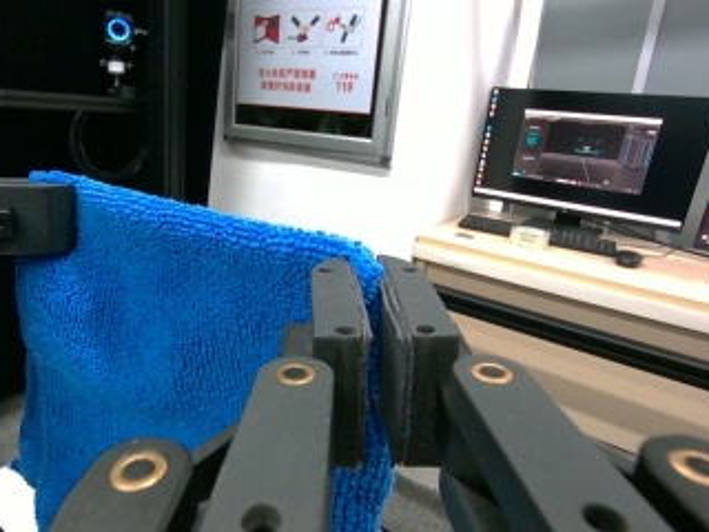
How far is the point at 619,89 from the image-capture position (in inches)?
62.70

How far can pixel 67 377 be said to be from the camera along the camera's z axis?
182 millimetres

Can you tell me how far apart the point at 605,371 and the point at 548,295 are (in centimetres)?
23.1

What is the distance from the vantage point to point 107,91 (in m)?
1.301

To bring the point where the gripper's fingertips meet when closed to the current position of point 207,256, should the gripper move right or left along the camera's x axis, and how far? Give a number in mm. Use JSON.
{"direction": "left", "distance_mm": 47}

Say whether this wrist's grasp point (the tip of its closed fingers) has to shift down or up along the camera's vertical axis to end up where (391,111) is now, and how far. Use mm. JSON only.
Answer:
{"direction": "up", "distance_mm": 411}

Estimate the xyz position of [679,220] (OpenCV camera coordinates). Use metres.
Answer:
(0.889, -0.125, 1.382)

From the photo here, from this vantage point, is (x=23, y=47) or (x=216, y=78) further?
(x=216, y=78)

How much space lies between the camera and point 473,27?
4.687 ft

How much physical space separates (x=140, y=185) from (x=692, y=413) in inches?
61.65

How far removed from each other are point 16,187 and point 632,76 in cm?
181.3

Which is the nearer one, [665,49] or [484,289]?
[484,289]

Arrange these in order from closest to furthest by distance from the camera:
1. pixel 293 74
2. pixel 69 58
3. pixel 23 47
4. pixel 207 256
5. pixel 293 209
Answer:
pixel 207 256 < pixel 23 47 < pixel 69 58 < pixel 293 74 < pixel 293 209

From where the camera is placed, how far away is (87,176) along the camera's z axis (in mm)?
1323

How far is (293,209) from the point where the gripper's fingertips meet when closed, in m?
1.449

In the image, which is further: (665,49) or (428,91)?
(665,49)

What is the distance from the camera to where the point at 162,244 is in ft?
0.510

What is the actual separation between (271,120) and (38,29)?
0.651 meters

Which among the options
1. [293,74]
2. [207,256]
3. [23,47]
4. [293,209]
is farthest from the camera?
[293,209]

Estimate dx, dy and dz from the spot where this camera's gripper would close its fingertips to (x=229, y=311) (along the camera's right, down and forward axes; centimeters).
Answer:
(-3.9, 0.7, 3.1)

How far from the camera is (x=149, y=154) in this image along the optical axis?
1374mm

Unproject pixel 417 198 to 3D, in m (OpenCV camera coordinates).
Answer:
(0.172, -0.187, 1.346)

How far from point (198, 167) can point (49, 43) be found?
18.95 inches

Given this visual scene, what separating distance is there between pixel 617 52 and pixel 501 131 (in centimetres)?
42.8

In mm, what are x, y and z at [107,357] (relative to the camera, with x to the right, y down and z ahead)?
(-93, 35, 174)

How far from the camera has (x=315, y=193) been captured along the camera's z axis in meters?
1.479

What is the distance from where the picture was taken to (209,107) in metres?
1.365
